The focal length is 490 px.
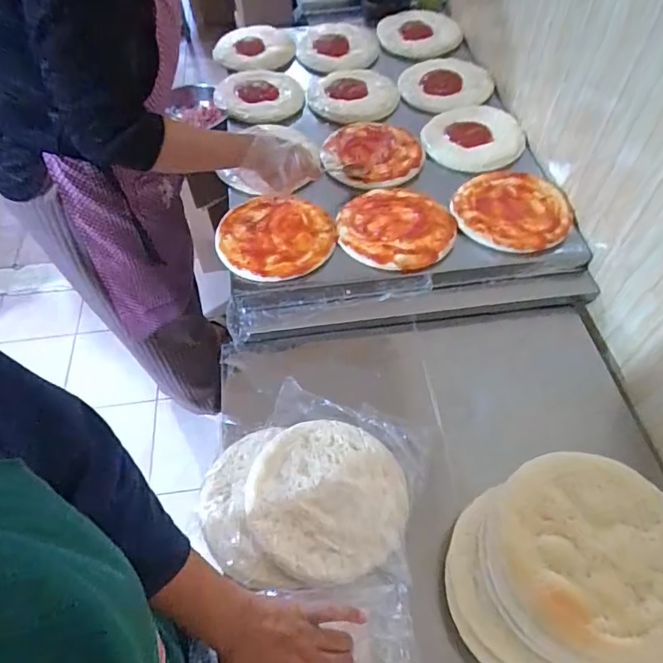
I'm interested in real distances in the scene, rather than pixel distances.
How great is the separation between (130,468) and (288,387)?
30.5 cm

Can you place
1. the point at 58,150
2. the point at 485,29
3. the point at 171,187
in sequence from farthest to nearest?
the point at 485,29 → the point at 171,187 → the point at 58,150

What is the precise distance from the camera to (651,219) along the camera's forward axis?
2.253 ft

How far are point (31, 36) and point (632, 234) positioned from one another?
2.785ft

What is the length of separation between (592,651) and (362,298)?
20.94 inches

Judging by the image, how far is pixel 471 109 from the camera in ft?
3.493

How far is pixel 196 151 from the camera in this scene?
29.36 inches

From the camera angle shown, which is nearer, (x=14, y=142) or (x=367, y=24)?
(x=14, y=142)

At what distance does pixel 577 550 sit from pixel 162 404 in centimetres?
131.0

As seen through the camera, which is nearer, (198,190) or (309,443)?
(309,443)

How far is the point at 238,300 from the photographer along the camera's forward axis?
0.799 meters

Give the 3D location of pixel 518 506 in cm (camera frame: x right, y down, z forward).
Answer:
(20.5, 19.3, 53.9)

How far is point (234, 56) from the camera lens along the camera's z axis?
4.013ft

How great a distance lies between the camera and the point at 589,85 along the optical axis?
0.801 m

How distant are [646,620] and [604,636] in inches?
1.82

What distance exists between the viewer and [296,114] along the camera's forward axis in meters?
1.112

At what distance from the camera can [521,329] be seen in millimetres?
813

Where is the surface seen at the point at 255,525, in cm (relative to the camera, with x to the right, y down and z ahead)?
(-9.4, 24.0, 60.5)

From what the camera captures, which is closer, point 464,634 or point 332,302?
point 464,634

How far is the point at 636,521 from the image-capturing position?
52.0 centimetres

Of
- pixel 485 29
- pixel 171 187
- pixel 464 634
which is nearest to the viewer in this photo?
pixel 464 634

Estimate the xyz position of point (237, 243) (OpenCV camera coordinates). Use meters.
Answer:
(-0.164, -0.153, 0.846)

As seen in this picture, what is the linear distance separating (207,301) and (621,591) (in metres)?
1.642
